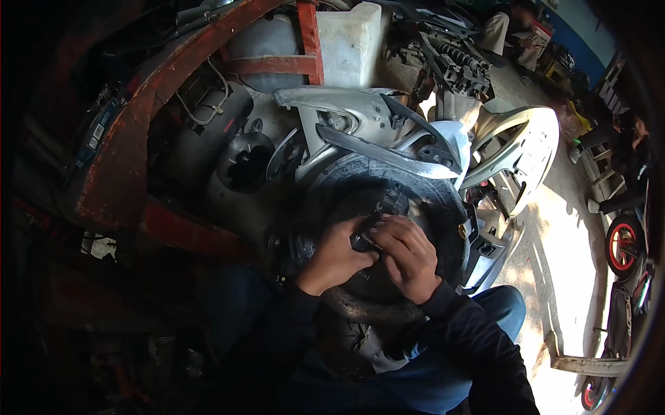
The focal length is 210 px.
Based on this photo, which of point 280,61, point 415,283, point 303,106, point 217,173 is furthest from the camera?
point 217,173

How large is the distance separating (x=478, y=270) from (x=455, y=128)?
49.9 centimetres

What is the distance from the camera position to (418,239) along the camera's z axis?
0.256 metres

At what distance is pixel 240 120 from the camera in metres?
0.747

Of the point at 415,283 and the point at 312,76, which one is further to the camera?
the point at 312,76

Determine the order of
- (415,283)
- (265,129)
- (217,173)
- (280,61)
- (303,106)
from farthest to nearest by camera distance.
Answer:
(265,129) → (217,173) → (280,61) → (303,106) → (415,283)

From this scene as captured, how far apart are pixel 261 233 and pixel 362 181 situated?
0.406 metres

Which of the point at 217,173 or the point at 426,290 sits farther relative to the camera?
the point at 217,173

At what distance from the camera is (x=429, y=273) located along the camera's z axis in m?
0.254

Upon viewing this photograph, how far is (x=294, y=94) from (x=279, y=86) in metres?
0.373

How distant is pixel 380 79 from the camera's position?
38.60 inches

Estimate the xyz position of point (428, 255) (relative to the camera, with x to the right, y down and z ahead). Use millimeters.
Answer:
(117, 53, 252)

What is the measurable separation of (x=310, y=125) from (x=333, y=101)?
0.125 meters

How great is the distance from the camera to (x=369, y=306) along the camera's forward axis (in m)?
0.529

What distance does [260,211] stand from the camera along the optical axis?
76.6 centimetres

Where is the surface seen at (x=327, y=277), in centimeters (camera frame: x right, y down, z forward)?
(-1.2, 8.1, 26.7)

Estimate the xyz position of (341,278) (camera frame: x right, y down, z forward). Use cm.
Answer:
(0.7, 8.6, 27.5)

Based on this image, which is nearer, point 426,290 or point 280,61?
point 426,290

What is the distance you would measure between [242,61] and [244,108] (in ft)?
0.783

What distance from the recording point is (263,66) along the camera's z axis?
0.700 meters

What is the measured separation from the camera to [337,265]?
27.0 cm

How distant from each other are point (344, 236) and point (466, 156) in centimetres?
58.4

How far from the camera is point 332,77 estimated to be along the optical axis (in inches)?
31.21
